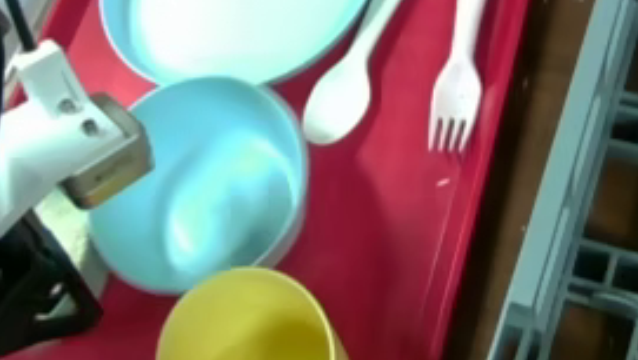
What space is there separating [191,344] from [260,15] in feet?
0.721

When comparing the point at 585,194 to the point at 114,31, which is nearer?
the point at 585,194

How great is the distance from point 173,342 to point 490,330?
15.1 cm

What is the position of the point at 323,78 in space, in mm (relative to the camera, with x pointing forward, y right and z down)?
(429, 2, -57)

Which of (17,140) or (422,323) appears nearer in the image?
(17,140)

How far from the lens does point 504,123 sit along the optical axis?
40.4 cm

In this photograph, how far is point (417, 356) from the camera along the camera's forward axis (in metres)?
0.370

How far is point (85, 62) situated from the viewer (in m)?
0.492

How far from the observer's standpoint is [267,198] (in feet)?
1.370

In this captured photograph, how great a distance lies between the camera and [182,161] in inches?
16.94

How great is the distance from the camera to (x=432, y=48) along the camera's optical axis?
0.429m

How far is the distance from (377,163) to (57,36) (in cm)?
23.6

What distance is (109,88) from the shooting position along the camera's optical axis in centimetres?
47.9

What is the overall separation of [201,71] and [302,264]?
0.140 metres

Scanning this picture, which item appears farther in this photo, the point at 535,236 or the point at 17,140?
the point at 17,140

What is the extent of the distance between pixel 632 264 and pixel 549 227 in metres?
0.094

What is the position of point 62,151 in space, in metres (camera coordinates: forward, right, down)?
(0.310, -0.105, -0.012)

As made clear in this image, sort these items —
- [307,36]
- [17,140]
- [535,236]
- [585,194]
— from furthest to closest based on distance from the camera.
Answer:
[307,36], [585,194], [17,140], [535,236]

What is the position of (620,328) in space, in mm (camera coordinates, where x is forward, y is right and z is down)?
(350, 136, 67)

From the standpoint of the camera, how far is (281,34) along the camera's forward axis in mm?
458

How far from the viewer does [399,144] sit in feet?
1.357

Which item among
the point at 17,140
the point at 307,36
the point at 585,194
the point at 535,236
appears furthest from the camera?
the point at 307,36

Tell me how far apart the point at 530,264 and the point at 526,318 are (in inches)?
0.76
